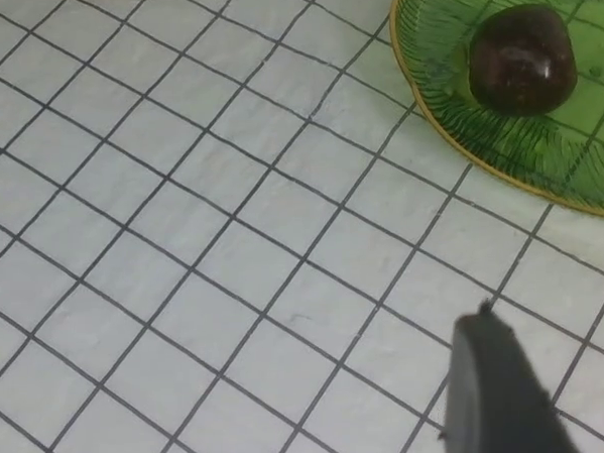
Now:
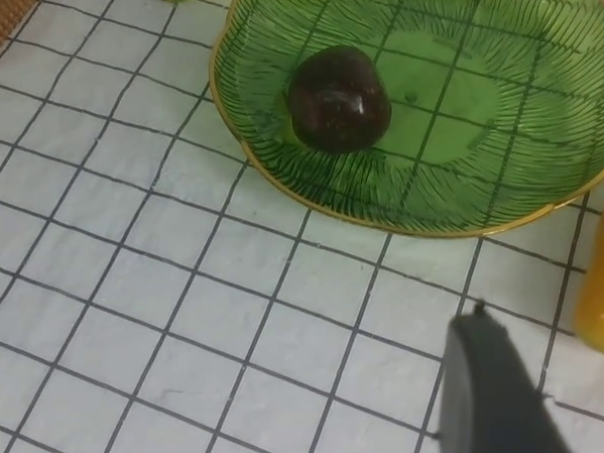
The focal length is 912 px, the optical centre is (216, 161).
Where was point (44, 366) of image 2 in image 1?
[182, 268]
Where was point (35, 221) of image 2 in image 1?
[192, 129]
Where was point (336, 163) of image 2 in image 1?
[504, 125]
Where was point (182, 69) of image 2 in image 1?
[358, 5]
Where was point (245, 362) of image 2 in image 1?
[379, 304]
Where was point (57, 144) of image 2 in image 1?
[224, 59]
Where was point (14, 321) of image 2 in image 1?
[159, 220]
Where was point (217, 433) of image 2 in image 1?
[340, 365]
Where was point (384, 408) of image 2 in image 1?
hidden
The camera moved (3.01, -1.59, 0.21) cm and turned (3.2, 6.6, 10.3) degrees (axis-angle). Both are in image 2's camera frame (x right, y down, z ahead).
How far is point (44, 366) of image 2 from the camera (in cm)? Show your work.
Same point in image 1: (182, 268)
Lens distortion: small
Corrected for the turn = (182, 268) rotated by (-3.2, -6.6, -10.3) degrees = (100, 335)
Parallax in x = 100 - 44 = 56 px
Pixels from centre = 100 - 216 = -116 px
Depth = (focal length * move right - pixels from centre * move ahead) / parallax = (912 * 3.01 - (-116) * 0.21) / 56 = (2745.12 - (-24.36)) / 56 = 2769.48 / 56 = 49.5 cm
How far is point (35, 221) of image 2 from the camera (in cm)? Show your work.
Same point in image 1: (192, 129)
Lens distortion: small
Corrected for the turn = (192, 129) rotated by (-3.2, -6.6, -10.3) degrees = (86, 194)
Parallax in x = 86 - 35 = 51 px
Pixels from centre = 86 - 216 = -130 px
Depth = (focal length * move right - pixels from centre * move ahead) / parallax = (912 * 3.01 - (-130) * 0.21) / 51 = (2745.12 - (-27.3)) / 51 = 2772.42 / 51 = 54.4 cm
